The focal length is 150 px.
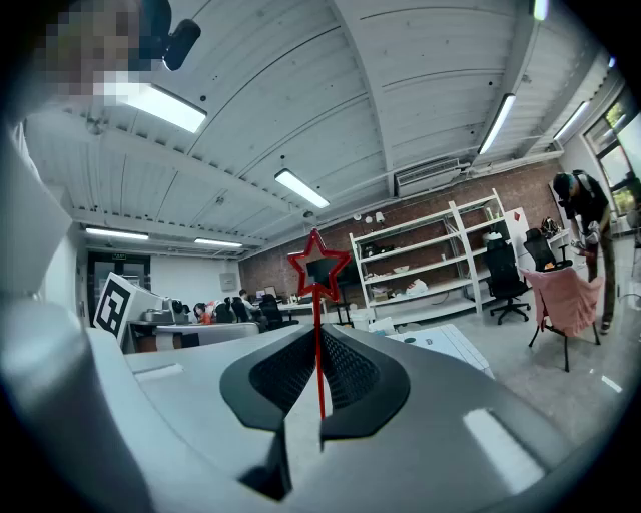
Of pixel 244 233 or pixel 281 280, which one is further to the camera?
pixel 281 280

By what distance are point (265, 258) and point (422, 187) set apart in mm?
4678

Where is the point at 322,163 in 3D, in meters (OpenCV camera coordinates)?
(0.022, -1.319, 2.043)

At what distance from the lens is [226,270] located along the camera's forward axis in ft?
16.768

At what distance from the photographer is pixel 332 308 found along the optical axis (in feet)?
11.733

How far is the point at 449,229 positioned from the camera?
250.3 cm

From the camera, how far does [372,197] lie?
3362 millimetres

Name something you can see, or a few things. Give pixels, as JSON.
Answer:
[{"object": "star stick", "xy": [317, 313]}]

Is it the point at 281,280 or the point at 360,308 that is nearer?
the point at 360,308

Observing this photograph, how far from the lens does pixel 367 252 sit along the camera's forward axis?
2.818 m

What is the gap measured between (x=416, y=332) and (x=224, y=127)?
8.457ft

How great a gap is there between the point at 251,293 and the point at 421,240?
5.322m

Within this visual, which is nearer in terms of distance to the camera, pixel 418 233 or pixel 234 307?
pixel 418 233

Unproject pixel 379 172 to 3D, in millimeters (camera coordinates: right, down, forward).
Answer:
(1069, -1471, 2479)

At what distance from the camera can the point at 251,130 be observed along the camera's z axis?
49.45 inches

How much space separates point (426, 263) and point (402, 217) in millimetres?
1089

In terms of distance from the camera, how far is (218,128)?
3.580 ft

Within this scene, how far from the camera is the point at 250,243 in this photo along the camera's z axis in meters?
4.301
